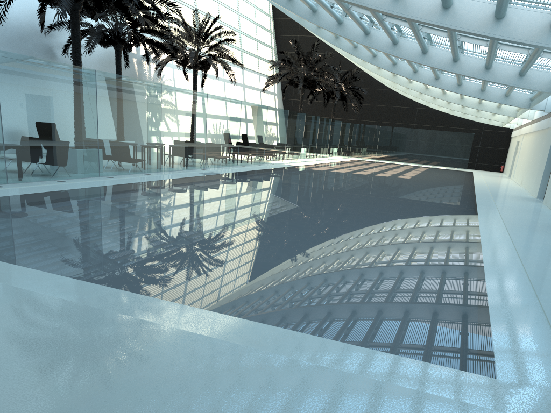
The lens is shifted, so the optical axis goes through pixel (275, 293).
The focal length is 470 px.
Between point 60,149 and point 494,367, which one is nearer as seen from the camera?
point 494,367

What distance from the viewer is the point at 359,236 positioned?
27.2ft

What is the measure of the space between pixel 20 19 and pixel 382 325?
19.3 m

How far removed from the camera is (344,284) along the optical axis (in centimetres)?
556

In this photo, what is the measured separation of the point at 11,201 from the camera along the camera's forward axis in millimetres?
8623

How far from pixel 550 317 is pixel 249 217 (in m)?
5.69

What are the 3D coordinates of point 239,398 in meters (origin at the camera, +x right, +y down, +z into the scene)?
(-0.22, 0.66, 2.95)

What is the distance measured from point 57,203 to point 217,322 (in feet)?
20.6

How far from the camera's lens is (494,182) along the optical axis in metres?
25.0

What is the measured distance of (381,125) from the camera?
3856 centimetres

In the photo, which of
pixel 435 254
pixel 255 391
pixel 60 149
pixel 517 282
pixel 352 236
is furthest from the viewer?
pixel 60 149

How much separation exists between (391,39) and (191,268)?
11862mm

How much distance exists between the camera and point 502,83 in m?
13.8

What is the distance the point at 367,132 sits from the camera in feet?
124

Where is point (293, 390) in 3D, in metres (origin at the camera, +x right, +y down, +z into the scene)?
(0.12, 0.64, 3.09)

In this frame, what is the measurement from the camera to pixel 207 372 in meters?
3.21

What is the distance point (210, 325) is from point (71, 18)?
39.6 feet

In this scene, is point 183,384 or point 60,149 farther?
point 60,149

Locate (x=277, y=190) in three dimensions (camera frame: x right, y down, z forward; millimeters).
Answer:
(71, -3041, 13754)

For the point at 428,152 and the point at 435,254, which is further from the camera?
the point at 428,152

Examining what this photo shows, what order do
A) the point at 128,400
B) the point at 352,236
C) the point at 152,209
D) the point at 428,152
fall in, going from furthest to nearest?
1. the point at 428,152
2. the point at 152,209
3. the point at 352,236
4. the point at 128,400

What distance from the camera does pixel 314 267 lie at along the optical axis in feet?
20.1

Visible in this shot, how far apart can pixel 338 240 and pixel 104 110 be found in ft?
26.9
